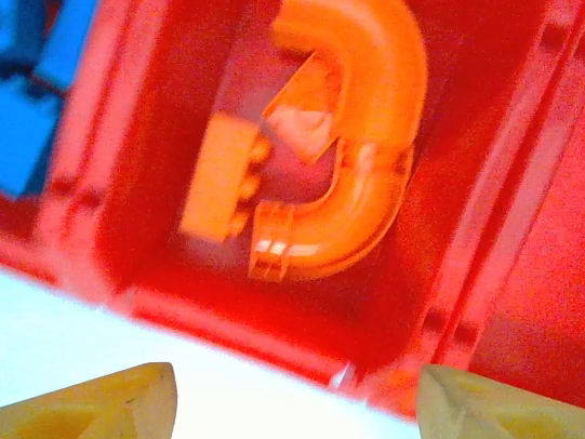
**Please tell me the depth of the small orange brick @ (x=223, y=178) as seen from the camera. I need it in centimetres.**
17.0 centimetres.

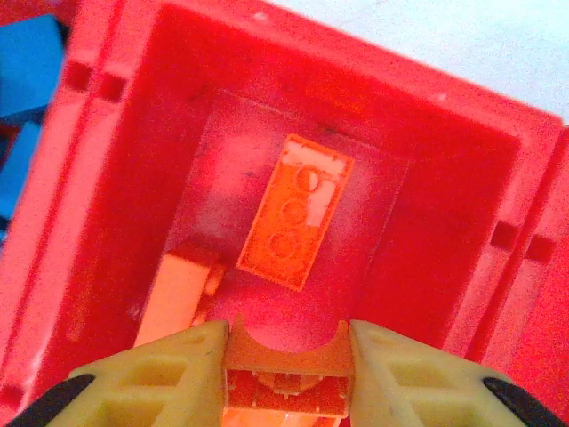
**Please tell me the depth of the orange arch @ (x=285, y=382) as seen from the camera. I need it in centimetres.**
8.4 centimetres.

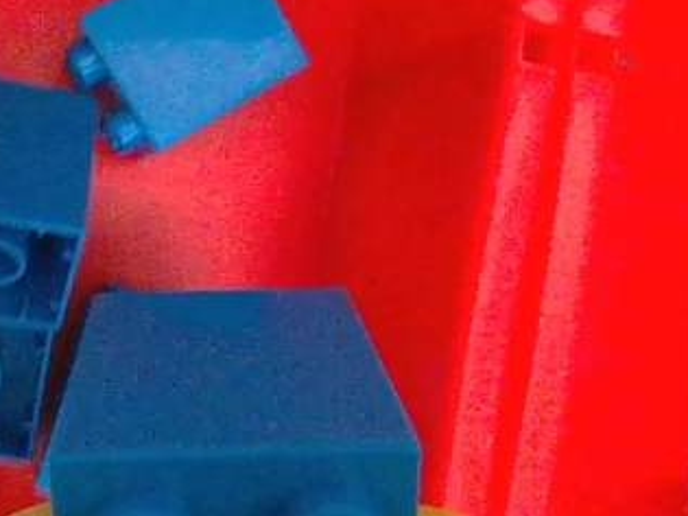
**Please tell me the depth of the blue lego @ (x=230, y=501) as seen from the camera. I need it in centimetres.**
7.3 centimetres.

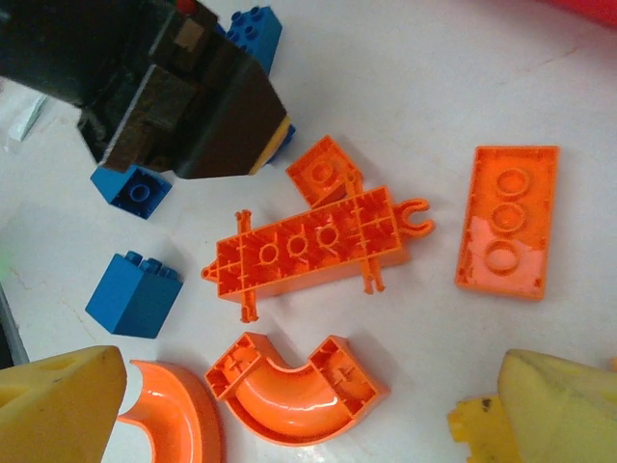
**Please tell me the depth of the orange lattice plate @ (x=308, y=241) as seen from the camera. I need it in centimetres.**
18.1 centimetres.

